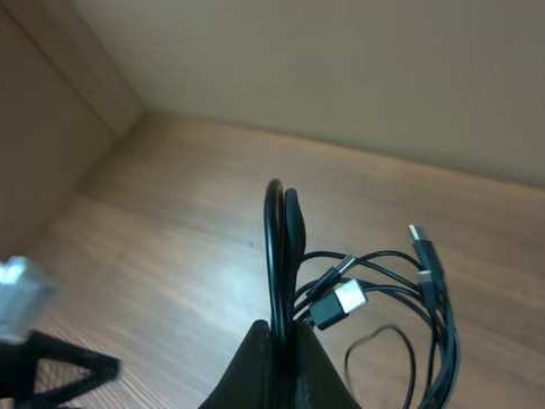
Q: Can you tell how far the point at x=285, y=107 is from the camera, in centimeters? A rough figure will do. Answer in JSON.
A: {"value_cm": 68}
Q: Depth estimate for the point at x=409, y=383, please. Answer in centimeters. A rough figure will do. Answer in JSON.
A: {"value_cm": 43}
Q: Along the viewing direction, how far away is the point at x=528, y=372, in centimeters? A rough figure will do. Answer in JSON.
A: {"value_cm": 40}
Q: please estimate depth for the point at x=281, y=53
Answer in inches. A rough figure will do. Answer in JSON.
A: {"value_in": 23}
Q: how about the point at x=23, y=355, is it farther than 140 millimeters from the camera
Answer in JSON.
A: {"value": true}
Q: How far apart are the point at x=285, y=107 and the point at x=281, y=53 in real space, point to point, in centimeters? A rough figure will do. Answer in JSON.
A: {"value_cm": 12}
